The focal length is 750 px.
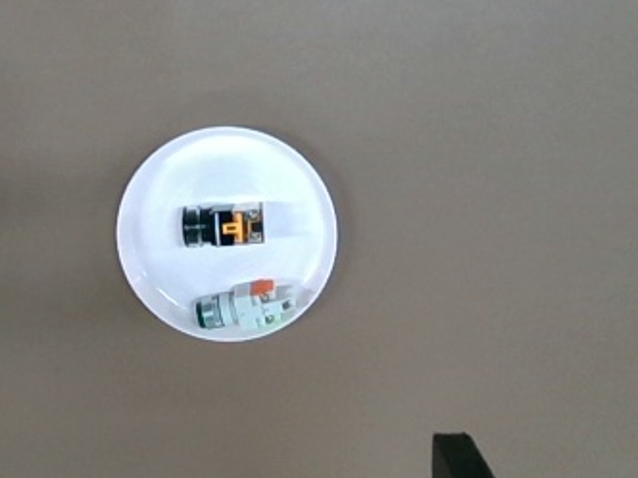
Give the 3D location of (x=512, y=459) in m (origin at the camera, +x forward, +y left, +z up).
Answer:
(0.700, -0.172, -0.197)

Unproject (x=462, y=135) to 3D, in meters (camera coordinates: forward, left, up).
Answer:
(0.626, -0.118, 0.087)

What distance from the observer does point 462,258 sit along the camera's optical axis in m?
0.652

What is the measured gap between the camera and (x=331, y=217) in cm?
62.7

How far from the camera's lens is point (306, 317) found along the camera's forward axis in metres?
0.659

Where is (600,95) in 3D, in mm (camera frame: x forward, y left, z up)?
(623, -231, 120)

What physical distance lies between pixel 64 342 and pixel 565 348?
1.450 feet

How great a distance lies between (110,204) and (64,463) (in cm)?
24.9

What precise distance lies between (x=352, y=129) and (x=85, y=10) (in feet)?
0.794

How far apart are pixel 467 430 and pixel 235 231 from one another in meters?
0.281

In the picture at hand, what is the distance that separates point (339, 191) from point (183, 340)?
0.191 meters

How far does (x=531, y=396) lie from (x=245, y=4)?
0.422 m

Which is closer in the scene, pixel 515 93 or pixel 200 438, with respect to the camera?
pixel 515 93

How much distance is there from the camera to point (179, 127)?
2.015 ft

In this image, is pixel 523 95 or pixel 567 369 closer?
pixel 523 95

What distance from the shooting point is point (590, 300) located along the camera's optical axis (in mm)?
666

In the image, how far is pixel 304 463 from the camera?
693 millimetres

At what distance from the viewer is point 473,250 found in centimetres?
65.1

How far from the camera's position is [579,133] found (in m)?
0.630

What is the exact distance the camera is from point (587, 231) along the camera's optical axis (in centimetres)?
65.1
